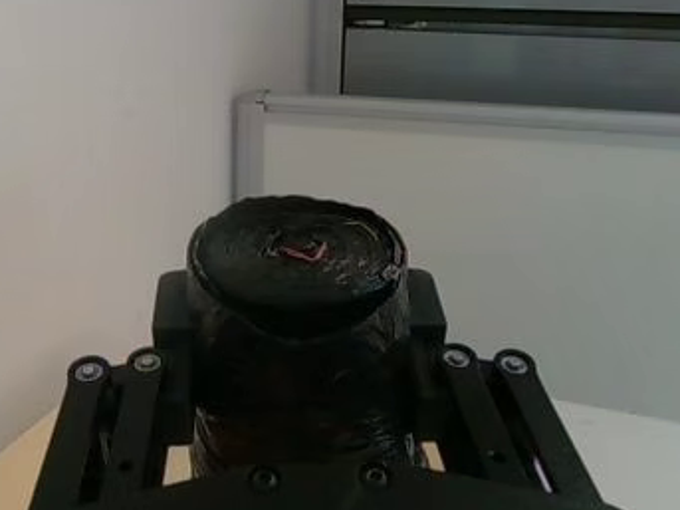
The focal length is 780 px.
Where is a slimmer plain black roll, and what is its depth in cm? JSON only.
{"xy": [298, 276], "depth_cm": 16.1}
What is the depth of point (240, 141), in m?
0.888
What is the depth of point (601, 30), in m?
1.081
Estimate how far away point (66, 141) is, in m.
0.584
